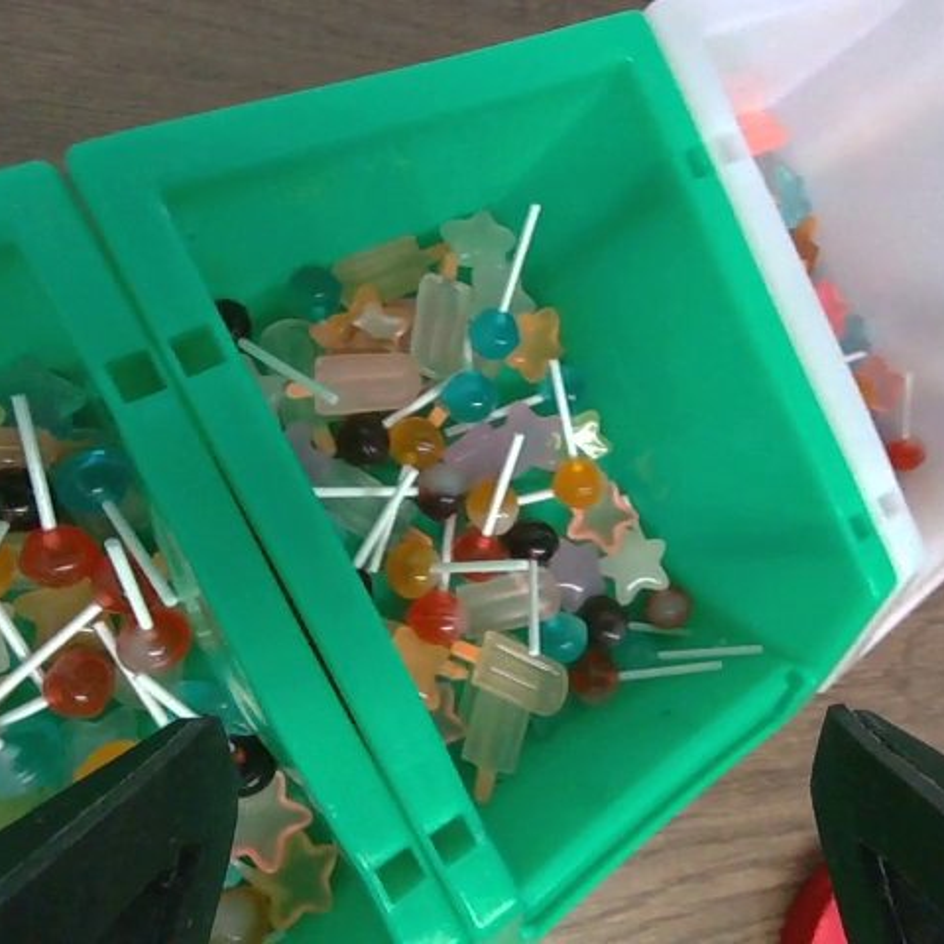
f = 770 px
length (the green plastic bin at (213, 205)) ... 17.3 centimetres
